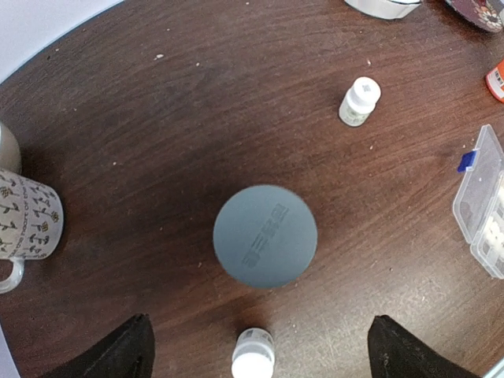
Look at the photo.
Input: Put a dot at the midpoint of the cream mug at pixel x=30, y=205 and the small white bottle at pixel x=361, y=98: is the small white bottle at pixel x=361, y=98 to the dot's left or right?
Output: right
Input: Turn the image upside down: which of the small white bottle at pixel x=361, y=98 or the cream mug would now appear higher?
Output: the cream mug
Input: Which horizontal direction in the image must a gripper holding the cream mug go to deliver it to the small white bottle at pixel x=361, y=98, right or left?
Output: right
